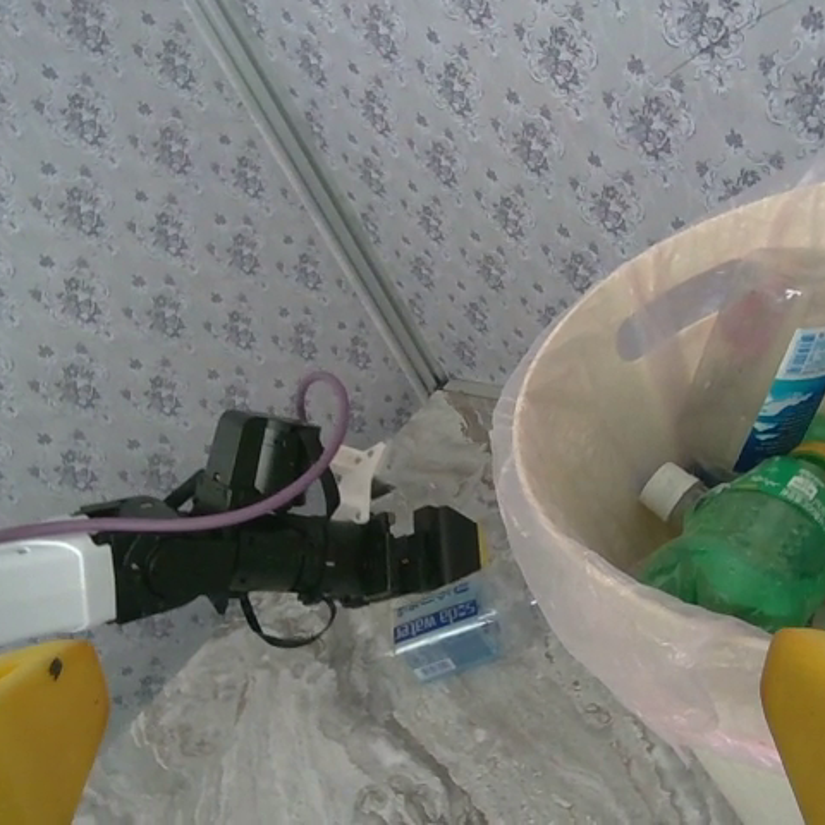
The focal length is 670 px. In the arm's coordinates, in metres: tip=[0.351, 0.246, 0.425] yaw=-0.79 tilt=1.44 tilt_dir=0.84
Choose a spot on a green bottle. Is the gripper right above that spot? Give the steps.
Green bottle: pixel (743, 542)
Spot straight below the gripper: below the picture
Offset right in the picture ≈ 0.066 m
Offset up in the picture ≈ 0.132 m
Picture right, in the arm's axes = (cos(yaw), sin(yaw)) = (cos(-0.79), sin(-0.79)) = (0.704, -0.710)
Picture up, in the arm's axes = (-sin(yaw), cos(yaw)) = (0.710, 0.704)
Move = offset right · picture right + offset up · picture up = 0.066 · (0.704, -0.710) + 0.132 · (0.710, 0.704) = (0.140, 0.046) m
Target = tip + move = (0.351, 0.246) + (0.140, 0.046) = (0.491, 0.292) m
Length of the move = √(0.140² + 0.046²) = 0.147 m
Lined up (within 0.02 m)? 0.147 ≥ 0.02, so no
